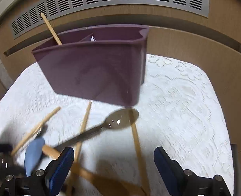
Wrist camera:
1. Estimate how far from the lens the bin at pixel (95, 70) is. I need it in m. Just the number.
0.150
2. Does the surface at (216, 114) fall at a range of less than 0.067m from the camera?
No
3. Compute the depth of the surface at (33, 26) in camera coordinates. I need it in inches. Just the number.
9.8
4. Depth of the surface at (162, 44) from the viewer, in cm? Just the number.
25.6
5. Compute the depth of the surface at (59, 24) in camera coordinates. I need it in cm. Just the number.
25.2
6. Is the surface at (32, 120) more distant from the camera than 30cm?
No
